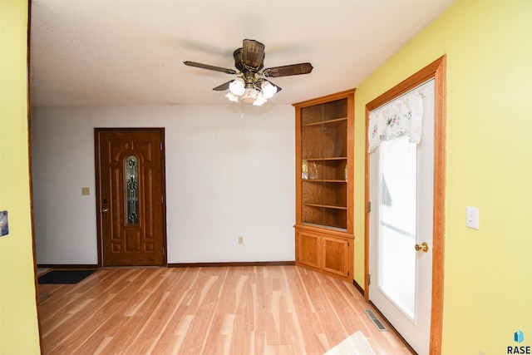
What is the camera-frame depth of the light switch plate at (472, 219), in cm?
128.7
